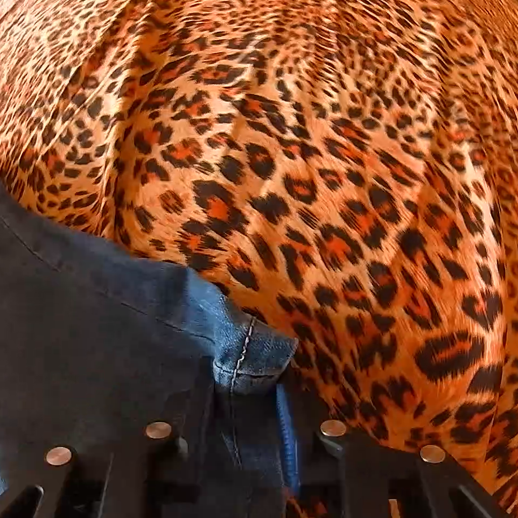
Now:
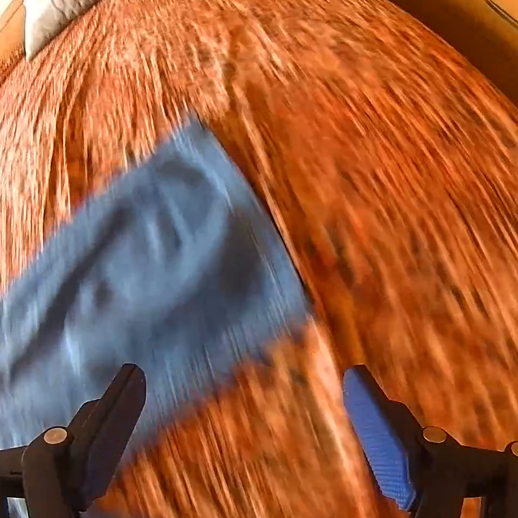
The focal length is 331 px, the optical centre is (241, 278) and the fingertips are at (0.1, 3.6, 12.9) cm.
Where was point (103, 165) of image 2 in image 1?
[205, 49]
